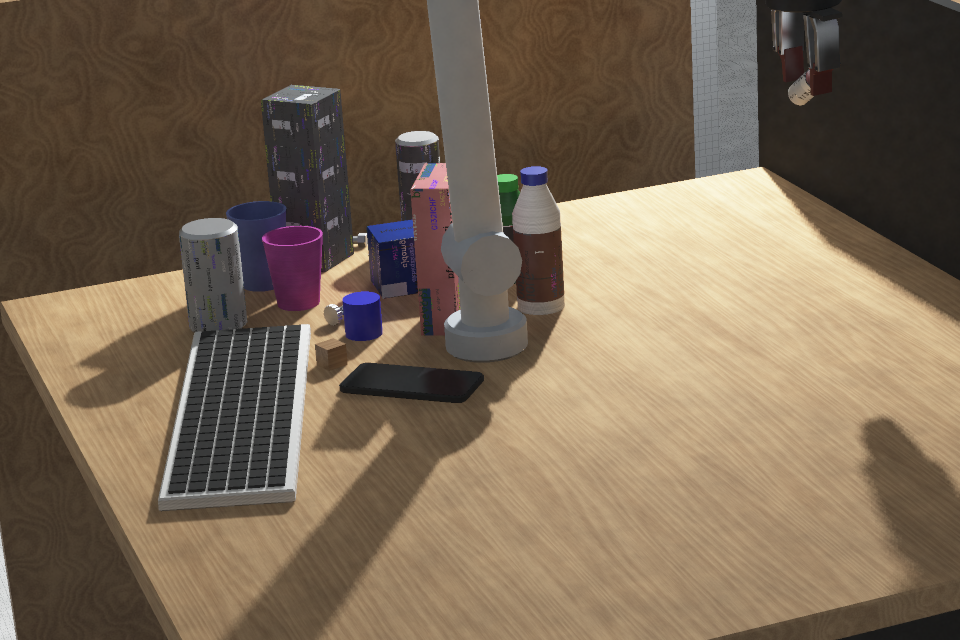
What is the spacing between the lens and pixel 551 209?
2608 mm

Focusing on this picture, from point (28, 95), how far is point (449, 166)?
0.759m

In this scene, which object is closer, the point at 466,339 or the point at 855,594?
the point at 855,594

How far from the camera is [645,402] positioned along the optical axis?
239.5 cm

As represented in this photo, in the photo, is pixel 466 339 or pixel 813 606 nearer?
pixel 813 606

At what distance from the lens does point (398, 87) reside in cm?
315.6

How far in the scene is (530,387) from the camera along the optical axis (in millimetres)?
2450

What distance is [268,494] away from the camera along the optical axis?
221.9 centimetres

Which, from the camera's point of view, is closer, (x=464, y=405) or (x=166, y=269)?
(x=464, y=405)

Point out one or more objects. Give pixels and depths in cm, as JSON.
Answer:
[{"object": "cup", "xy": [252, 242], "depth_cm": 273.8}]

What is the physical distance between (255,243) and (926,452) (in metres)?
0.877

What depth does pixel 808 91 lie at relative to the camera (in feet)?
8.374

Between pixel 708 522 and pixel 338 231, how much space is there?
847mm

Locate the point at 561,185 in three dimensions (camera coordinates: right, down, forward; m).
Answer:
(0.115, -0.189, 3.290)

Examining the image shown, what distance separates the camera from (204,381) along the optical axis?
2474 mm

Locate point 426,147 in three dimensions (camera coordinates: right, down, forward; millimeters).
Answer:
(-65, -209, 2838)

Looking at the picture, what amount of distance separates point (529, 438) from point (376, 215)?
93.4 centimetres

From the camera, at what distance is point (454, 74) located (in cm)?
241.7
